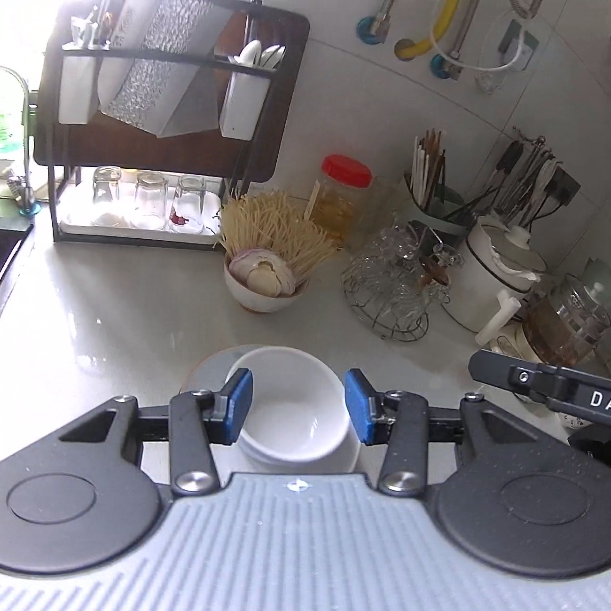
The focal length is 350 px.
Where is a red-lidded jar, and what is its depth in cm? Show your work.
Location: (338, 198)
Edge pixels: (313, 191), (362, 208)
Size in the image = √((362 − 313)² + (208 − 191)²) = 52 px
Actual size ≈ 9.4 cm
Depth = focal length × actual size / size in the image = 350 × 9.4 / 52 = 63.3 cm
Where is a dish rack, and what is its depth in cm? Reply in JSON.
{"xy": [105, 141], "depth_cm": 43.4}
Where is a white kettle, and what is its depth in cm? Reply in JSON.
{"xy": [500, 272], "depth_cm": 55.8}
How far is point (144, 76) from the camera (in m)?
0.333
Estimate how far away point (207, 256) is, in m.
0.539
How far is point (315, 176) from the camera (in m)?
0.651
